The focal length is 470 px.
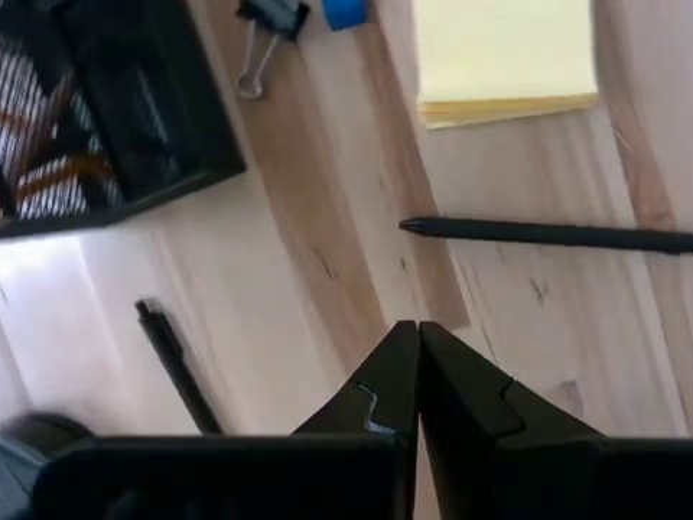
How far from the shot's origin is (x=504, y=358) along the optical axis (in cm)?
23.7

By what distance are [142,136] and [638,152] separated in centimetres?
25.6

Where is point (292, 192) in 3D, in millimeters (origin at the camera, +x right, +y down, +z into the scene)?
(-29, -37, 259)

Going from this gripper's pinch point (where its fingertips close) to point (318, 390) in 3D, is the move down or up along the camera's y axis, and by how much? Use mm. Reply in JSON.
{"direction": "down", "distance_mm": 56}

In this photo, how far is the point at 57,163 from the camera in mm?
223

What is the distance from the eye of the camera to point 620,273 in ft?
0.700

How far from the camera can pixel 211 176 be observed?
0.254m

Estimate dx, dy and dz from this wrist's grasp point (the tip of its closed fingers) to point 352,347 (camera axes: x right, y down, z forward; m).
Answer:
(-0.015, 0.029, 0.154)

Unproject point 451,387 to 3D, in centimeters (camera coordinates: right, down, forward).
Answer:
(1.7, 2.0, 7.2)

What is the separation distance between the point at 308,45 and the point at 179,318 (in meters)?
0.176

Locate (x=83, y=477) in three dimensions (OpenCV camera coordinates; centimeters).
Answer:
(-1.9, 1.6, 3.5)

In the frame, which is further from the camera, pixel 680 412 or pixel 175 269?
pixel 175 269

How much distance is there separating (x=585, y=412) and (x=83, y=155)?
0.283 meters

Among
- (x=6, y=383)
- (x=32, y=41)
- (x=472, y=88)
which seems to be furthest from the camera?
(x=6, y=383)

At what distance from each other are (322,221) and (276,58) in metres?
0.089

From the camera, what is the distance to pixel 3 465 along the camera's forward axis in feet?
1.040

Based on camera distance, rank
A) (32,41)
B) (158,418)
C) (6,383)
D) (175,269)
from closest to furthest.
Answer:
(32,41), (175,269), (158,418), (6,383)

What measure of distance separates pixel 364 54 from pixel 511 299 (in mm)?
144

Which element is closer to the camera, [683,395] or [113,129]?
[683,395]

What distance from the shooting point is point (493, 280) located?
233 mm

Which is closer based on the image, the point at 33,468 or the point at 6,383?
the point at 33,468

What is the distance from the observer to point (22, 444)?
1.024 ft

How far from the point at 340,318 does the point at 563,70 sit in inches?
6.50

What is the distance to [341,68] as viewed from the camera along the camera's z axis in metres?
0.240

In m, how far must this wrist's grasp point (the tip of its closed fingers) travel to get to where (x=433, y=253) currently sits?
0.136

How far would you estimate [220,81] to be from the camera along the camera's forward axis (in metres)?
0.261

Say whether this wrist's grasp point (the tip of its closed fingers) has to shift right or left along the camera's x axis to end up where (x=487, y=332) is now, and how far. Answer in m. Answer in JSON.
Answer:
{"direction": "right", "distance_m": 0.054}
